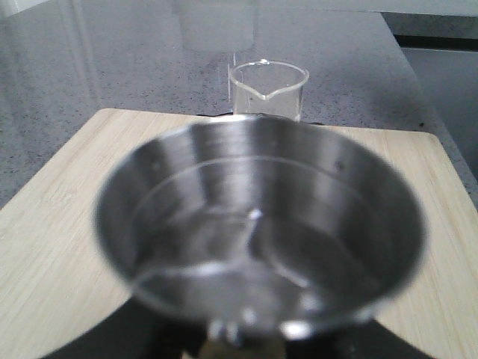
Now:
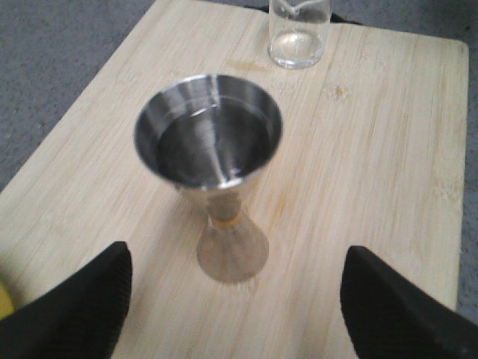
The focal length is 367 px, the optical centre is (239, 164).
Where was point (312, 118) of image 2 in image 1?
hidden
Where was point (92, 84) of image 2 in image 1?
[5, 209]
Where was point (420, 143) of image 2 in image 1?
[440, 240]
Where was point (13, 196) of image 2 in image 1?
out of view
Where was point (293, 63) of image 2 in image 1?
hidden
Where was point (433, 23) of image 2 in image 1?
[389, 122]
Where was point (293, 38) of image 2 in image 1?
hidden
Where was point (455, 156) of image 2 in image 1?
out of view
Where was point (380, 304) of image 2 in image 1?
on the gripper
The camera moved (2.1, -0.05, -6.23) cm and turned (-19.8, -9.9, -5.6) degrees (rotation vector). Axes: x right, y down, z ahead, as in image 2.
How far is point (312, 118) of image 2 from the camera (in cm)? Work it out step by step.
In image 1: hidden, so can't triangulate
Depth by eye ≈ 26.3 cm
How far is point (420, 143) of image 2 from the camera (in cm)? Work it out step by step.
In image 1: (440, 240)
Lens distortion: small
With the camera's turn undone = (440, 240) rotated by (19.8, 9.9, 5.6) degrees = (523, 138)
Disparity in x = 523 - 420 = 103 px
Pixels from centre = 523 - 239 = 284 px
Depth = (focal length * move right - pixels from centre * move ahead) / disparity = (367 * 2.1 - 284 * (-6.23)) / 103 = (770.7 - (-1769.32)) / 103 = 2540.02 / 103 = 24.7 cm
